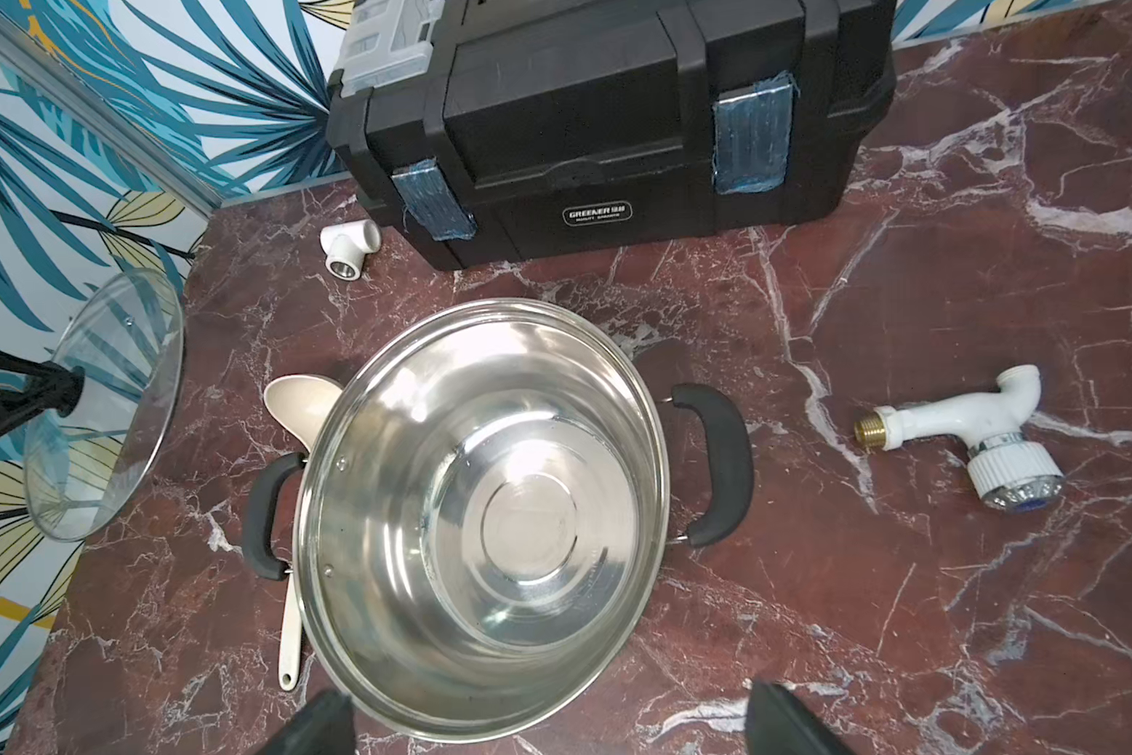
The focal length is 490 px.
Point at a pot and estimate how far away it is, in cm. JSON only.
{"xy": [481, 507], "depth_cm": 43.3}
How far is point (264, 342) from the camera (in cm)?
60.7
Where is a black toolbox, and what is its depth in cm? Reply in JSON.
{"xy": [588, 122], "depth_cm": 34.5}
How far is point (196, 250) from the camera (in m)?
0.726
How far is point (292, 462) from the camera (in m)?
0.365
